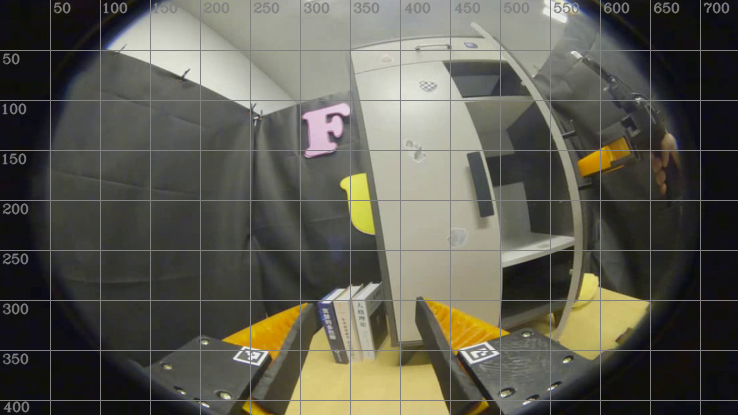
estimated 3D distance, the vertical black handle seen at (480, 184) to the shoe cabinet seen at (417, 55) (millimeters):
475
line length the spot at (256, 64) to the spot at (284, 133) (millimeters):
1820
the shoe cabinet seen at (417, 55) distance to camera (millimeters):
475
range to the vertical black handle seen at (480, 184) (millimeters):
391
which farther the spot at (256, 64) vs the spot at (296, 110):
spot at (256, 64)
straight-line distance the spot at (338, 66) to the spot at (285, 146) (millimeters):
1940
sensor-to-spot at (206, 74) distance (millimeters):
1067
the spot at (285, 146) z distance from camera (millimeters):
1170
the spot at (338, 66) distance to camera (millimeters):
2178
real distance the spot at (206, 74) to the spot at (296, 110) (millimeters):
1083
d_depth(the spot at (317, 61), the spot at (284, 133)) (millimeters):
832
